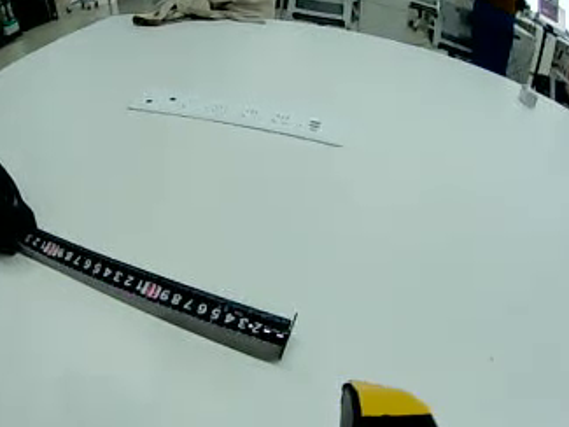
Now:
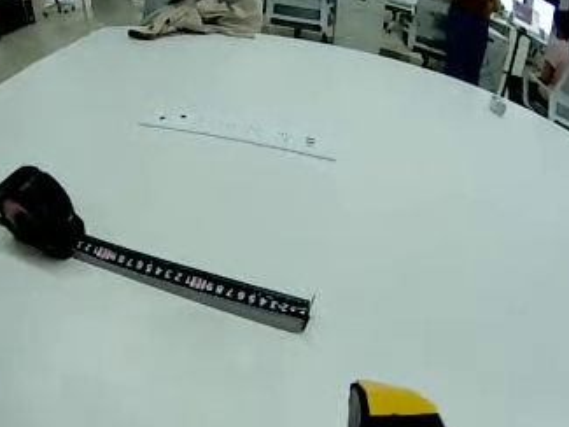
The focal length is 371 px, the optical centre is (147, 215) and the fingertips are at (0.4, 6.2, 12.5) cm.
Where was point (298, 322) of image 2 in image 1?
[274, 347]
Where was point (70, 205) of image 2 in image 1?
[17, 193]
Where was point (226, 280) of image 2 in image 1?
[186, 289]
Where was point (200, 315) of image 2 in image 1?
[158, 327]
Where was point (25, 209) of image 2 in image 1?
out of view
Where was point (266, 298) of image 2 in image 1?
[235, 314]
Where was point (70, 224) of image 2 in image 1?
[15, 214]
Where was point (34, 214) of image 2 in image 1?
out of view
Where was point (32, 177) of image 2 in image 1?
out of view
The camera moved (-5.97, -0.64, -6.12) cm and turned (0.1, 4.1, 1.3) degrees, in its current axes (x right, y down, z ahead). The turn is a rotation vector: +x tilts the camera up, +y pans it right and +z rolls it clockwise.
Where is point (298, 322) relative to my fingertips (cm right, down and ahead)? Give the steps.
Same point in image 1: (274, 347)
Lens distortion: too large to triangulate
Estimated depth ≈ 28.2 cm
Right of the camera ≈ 12.6 cm
Down from the camera ≈ 8.9 cm
From the fingertips = (right, down, depth) − fingertips = (12.6, 8.9, 28.2) − (0.4, 6.2, 12.5) = (12.2, 2.7, 15.7) cm
Would the fingertips close on that exact spot? no
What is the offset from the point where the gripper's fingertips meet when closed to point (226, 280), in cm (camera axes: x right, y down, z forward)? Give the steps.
Same point in image 1: (186, 289)
Lens distortion: small
With the camera's turn undone = (186, 289) rotated by (-0.1, -4.1, -1.3) degrees = (161, 289)
Parallax in x = 161 − 226 = -65 px
Pixels from centre = 161 − 147 = 14 px
Depth = (focal length × move right − pixels from centre × move ahead) ÷ parallax = (371 × (-5.97) − 14 × (-6.12)) ÷ (-65) = (-2214.87 − (-85.68)) ÷ (-65) = -2129.19 ÷ (-65) = 32.8 cm
Right of the camera ≈ 7.2 cm
Down from the camera ≈ 5.9 cm
From the fingertips = (right, down, depth) − fingertips = (7.2, 5.9, 32.8) − (0.4, 6.2, 12.5) = (6.8, -0.3, 20.3) cm
Would the fingertips close on that exact spot? no
